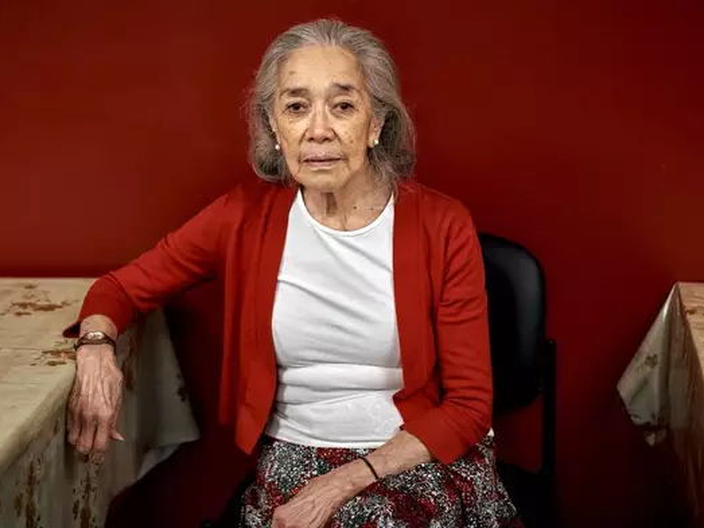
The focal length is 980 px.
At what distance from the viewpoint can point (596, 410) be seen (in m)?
2.34

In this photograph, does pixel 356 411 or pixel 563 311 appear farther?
pixel 563 311

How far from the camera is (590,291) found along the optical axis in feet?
7.32

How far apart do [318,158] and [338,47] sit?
0.20m

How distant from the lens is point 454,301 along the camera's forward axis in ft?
5.84

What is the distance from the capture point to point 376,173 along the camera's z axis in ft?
6.08

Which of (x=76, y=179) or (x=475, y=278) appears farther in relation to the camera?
(x=76, y=179)

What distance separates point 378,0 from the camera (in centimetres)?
206

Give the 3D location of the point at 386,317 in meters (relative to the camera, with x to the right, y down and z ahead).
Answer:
(0.06, 0.10, 1.80)

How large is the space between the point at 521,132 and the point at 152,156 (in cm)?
82

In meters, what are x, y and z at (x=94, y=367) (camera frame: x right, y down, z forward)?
(-0.45, 0.18, 1.68)

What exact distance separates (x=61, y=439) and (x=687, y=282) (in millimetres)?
1385

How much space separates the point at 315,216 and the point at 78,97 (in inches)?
26.3

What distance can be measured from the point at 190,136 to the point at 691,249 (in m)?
1.14

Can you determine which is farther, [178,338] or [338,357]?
[178,338]

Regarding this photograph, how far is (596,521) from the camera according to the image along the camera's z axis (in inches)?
96.0

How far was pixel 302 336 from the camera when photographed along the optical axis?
1.82 meters

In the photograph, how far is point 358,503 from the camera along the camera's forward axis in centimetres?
162

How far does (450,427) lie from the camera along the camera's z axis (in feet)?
5.62

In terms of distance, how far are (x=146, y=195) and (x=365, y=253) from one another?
65cm

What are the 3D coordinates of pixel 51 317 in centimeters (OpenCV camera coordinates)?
(-60, 11, 193)
